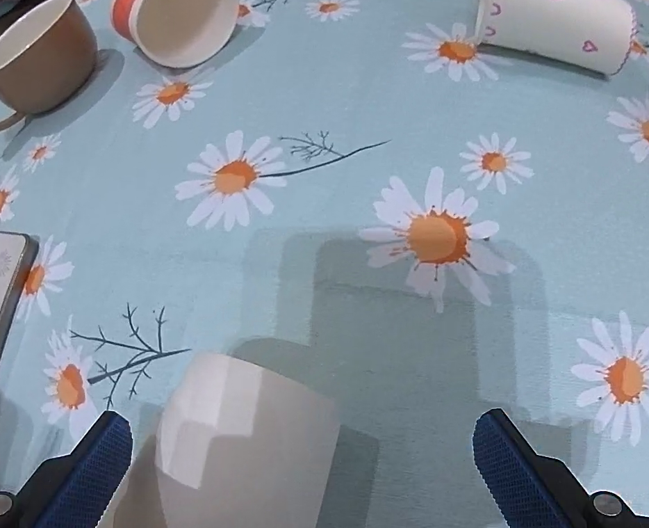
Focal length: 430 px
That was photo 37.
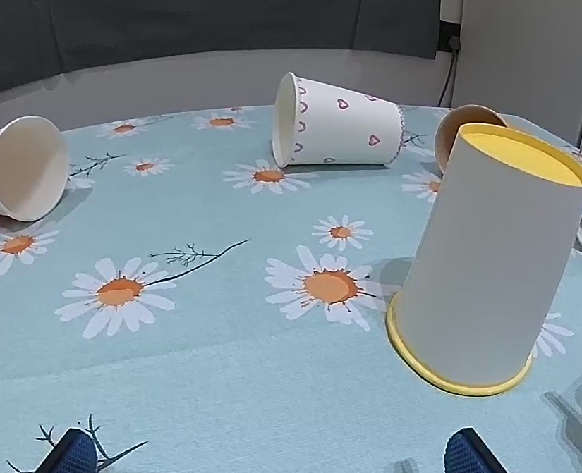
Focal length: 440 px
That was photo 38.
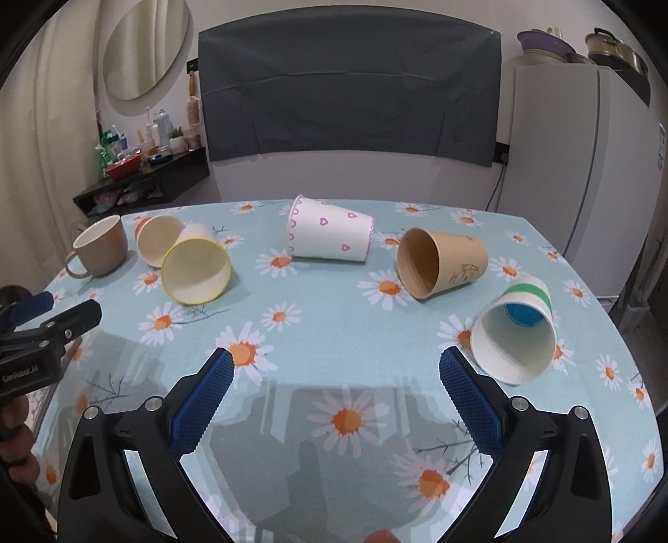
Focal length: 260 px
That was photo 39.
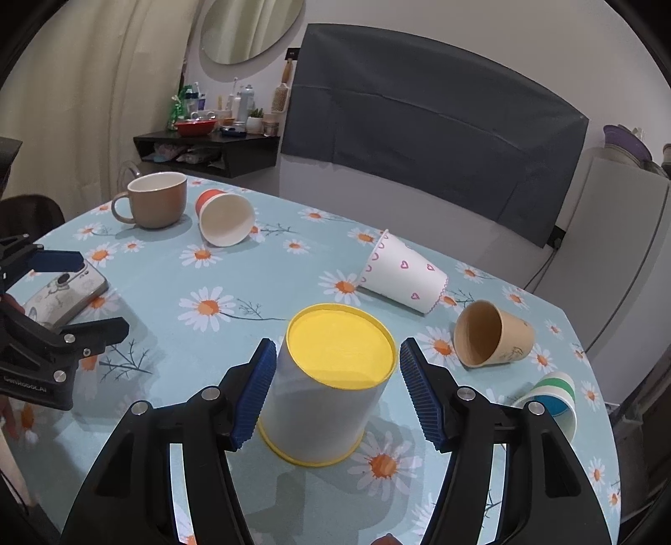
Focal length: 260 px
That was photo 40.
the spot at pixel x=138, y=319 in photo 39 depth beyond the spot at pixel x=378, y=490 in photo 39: 11 cm
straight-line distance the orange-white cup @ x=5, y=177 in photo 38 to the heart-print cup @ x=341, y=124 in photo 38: 23 cm
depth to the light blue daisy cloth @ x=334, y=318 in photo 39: 23 cm
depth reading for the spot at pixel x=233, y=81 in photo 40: 83 cm
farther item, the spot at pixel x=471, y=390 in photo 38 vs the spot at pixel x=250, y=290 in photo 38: The spot at pixel x=250, y=290 in photo 38
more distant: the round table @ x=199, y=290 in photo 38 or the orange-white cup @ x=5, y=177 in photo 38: The orange-white cup
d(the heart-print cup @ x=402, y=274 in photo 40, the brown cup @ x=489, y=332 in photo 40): 12 cm
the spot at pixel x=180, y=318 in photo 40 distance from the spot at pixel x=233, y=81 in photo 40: 115 cm
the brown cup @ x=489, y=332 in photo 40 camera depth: 25 cm
